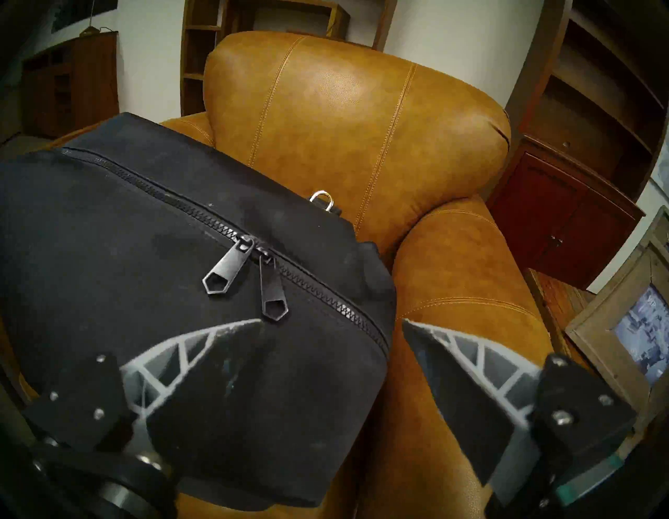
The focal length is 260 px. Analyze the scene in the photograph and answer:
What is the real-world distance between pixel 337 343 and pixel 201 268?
3.47 inches

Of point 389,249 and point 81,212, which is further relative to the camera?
point 389,249

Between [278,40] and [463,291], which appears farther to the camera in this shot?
[278,40]

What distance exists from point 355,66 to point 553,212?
1227 millimetres

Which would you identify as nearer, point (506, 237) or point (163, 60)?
point (506, 237)

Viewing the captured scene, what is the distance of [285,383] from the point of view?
120mm

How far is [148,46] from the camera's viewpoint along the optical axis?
1.499 metres

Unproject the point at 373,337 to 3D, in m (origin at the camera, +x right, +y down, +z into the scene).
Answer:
(0.028, 0.054, 0.162)

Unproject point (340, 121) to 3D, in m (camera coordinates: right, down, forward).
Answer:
(0.020, -0.285, 0.531)

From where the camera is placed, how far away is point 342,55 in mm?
536

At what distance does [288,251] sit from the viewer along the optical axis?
0.173 m

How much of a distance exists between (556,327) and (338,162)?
0.558 meters

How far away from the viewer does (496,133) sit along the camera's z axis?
0.535 meters

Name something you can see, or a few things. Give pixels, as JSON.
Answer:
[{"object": "small metal ring", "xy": [321, 200]}]

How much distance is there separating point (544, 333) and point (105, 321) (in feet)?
1.629

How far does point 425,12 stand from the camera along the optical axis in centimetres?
107.5

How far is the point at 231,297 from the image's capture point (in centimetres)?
13.4

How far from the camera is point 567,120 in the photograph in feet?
3.741
